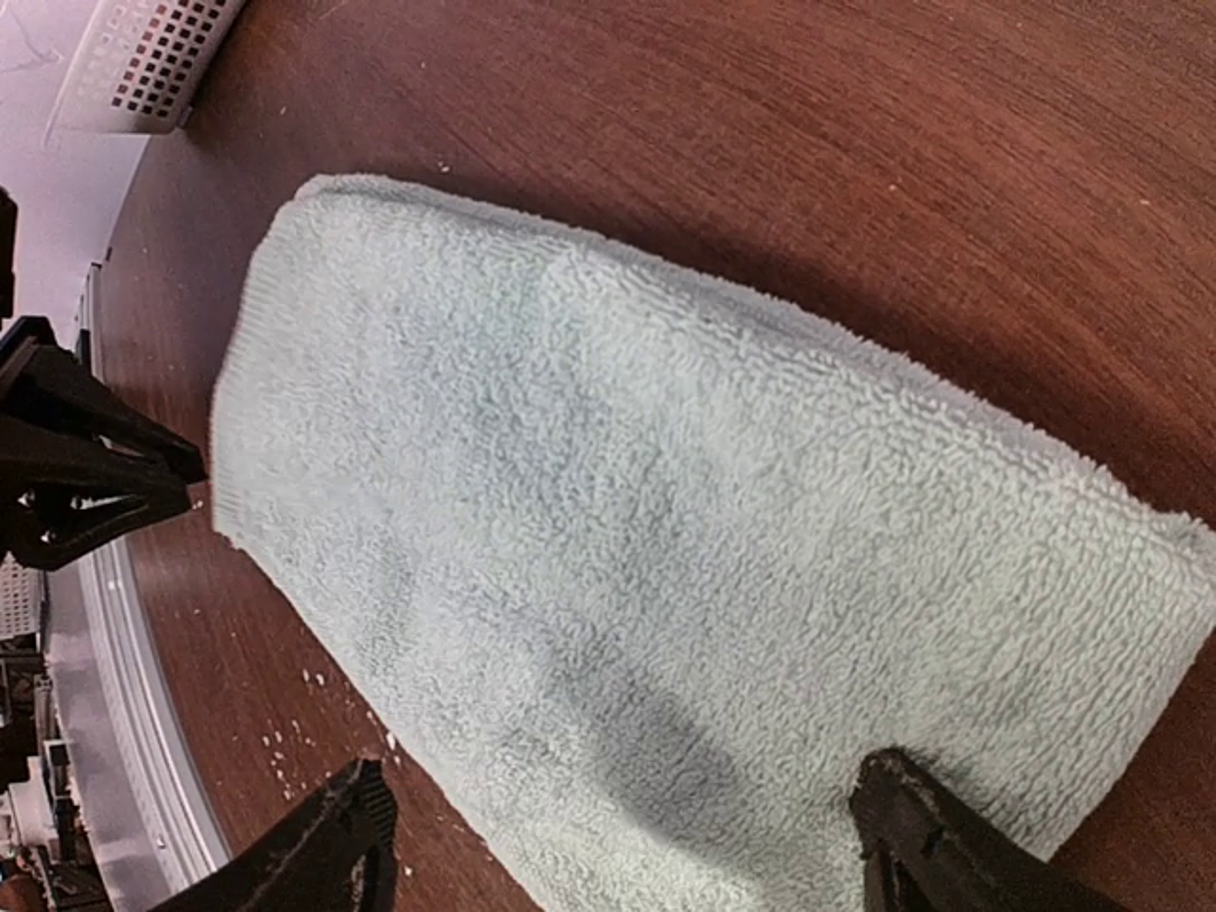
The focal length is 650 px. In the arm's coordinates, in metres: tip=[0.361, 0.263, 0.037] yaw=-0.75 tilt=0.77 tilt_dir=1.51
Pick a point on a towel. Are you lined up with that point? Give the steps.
Towel: at (648, 546)
Spot straight below the gripper: (669, 772)
Offset right in the image ≈ -0.001 m
Offset up in the image ≈ 0.040 m
Image right, in the arm's axes = (cos(yaw), sin(yaw)) = (cos(-0.75), sin(-0.75)) = (0.732, -0.682)
Image up, in the arm's axes = (-sin(yaw), cos(yaw)) = (0.682, 0.732)
Move = offset right * image right + offset up * image up = -0.001 * (0.732, -0.682) + 0.040 * (0.682, 0.732) = (0.027, 0.030) m
Target = tip + move = (0.361, 0.263) + (0.027, 0.030) = (0.388, 0.293) m
Length of the move = sqrt(0.027^2 + 0.030^2) = 0.040 m
Lined up (within 0.02 m)? 0.040 >= 0.02, so no
